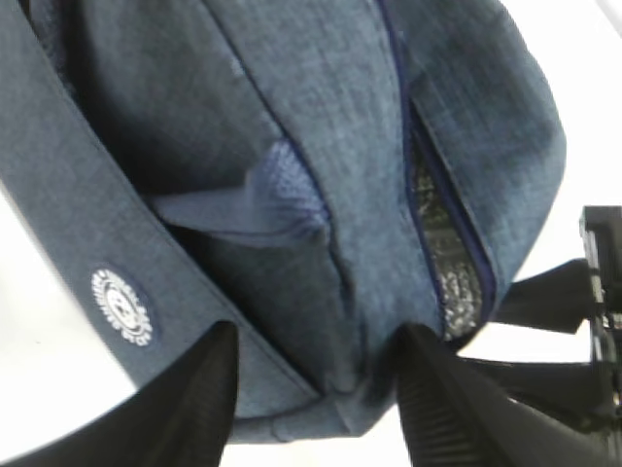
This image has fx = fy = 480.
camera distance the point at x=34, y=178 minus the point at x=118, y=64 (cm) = 6.0
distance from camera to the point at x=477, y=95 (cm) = 15.9
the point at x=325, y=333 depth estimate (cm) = 11.3
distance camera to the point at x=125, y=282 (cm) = 16.6
